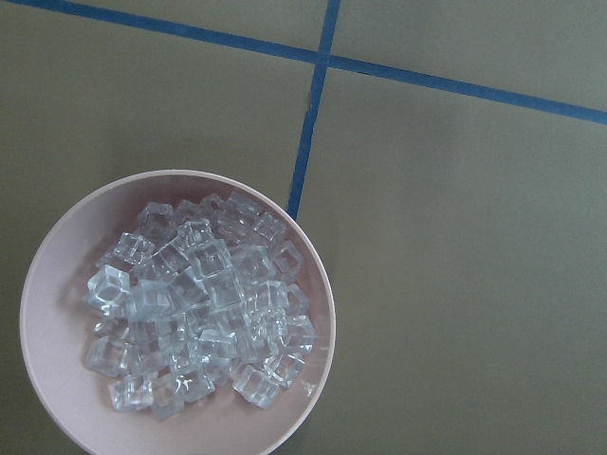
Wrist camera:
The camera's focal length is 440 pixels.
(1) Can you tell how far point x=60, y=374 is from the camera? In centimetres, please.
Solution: 29.9 cm
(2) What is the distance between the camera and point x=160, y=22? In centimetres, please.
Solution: 36.5 cm
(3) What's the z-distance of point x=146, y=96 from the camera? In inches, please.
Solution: 14.5 in
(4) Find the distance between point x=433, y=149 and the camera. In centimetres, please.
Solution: 37.3 cm
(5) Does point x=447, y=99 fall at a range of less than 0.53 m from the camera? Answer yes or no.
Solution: Yes
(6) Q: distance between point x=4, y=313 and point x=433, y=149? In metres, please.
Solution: 0.392 m
